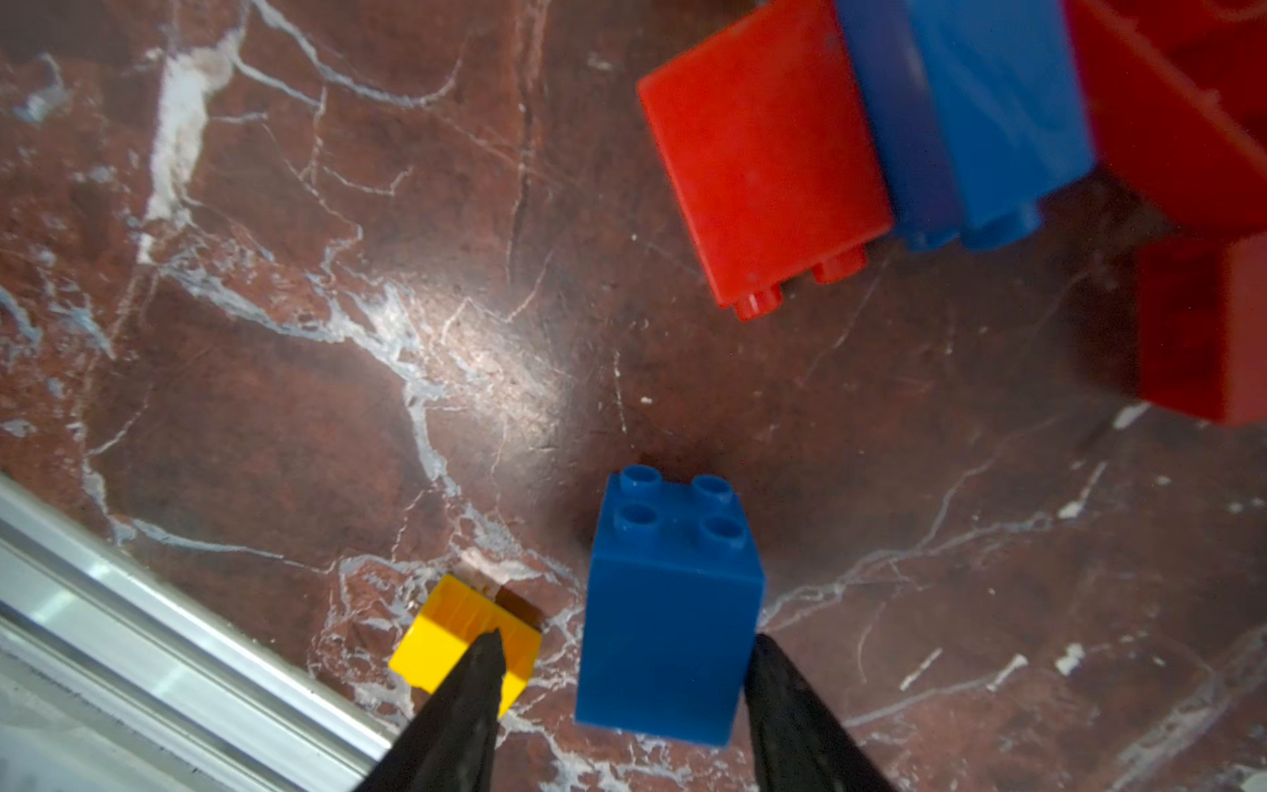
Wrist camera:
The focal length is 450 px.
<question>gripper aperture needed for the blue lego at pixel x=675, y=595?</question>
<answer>0.031 m.</answer>
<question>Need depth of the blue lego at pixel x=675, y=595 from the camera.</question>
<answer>0.081 m.</answer>
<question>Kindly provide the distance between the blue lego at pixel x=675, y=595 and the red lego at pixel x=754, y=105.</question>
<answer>0.079 m.</answer>
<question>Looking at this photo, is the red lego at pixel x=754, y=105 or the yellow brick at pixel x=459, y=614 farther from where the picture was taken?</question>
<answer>The yellow brick.</answer>
